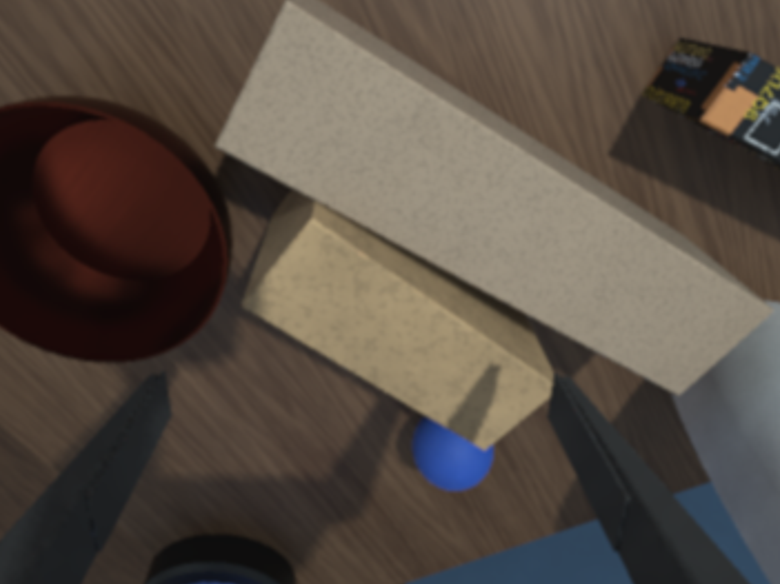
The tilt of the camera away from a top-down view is 32 deg.
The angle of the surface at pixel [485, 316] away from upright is 0 deg.
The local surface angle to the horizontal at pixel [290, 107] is 0 deg.
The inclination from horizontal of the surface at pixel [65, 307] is 69 deg.
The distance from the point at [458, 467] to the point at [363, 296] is 12 cm.
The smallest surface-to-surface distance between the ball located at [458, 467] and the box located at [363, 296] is 3 cm.
